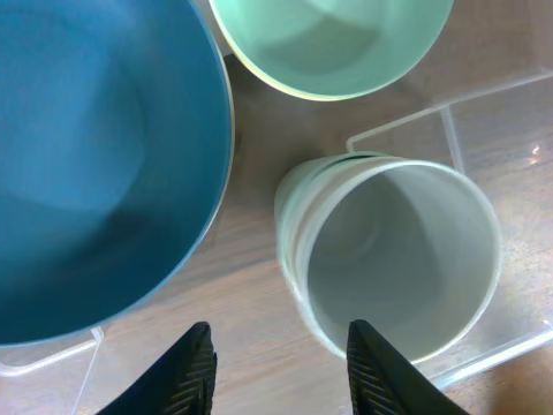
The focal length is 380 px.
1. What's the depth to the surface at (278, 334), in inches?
11.0
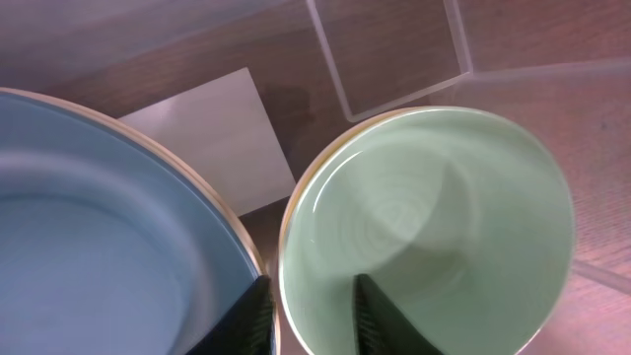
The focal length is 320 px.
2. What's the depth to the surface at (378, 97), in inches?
7.0
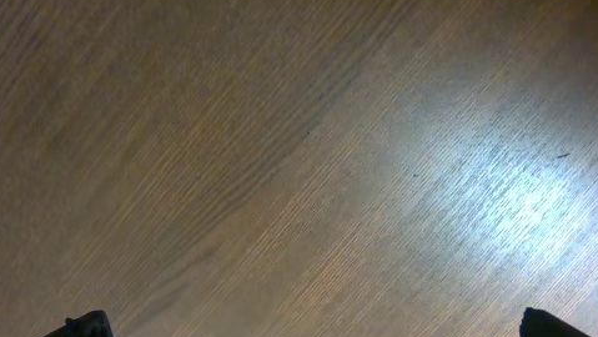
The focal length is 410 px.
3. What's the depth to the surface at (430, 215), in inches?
12.4
